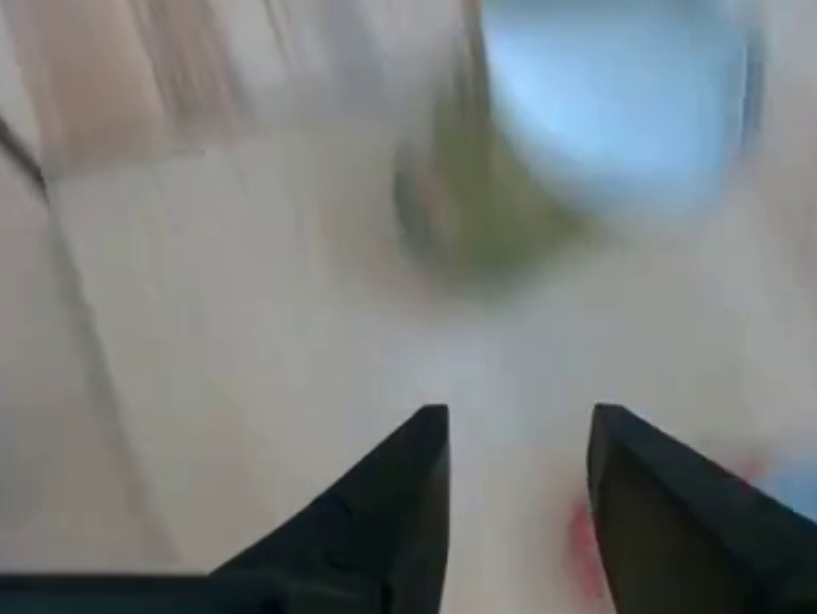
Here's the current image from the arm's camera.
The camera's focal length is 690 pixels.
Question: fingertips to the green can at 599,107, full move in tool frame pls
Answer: Shift 0.018 m right, 0.046 m up and 0.054 m forward.

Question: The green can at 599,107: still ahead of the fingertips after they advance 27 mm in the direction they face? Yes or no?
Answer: Yes.

